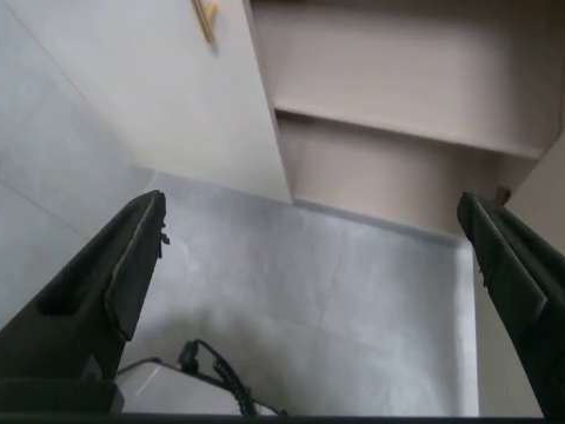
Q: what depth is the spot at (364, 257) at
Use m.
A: 0.860 m
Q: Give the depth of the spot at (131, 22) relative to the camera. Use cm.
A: 46.6 cm
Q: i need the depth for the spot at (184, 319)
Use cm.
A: 89.3 cm
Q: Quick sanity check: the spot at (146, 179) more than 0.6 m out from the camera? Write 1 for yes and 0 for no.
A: 1
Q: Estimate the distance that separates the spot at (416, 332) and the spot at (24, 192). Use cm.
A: 78.6 cm
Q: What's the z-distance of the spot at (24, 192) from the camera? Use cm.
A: 68.7 cm
